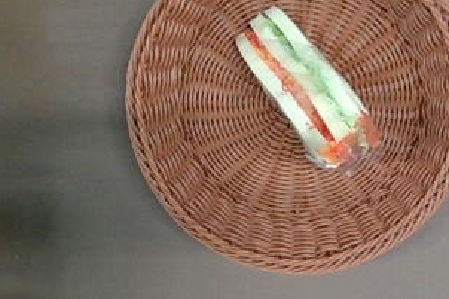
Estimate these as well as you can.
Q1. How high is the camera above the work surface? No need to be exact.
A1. 539 mm

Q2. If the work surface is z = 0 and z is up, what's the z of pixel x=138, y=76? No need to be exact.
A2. 54 mm

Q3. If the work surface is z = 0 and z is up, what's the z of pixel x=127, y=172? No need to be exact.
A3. 0 mm

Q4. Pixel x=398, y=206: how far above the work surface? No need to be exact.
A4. 39 mm

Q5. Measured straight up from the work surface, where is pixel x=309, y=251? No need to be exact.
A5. 44 mm

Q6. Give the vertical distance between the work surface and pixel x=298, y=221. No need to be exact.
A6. 21 mm

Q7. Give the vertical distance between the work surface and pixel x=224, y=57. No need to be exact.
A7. 15 mm

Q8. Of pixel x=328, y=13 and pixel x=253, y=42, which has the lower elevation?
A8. pixel x=328, y=13

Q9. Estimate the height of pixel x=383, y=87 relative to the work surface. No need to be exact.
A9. 18 mm

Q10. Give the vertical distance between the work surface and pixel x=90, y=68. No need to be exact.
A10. 0 mm

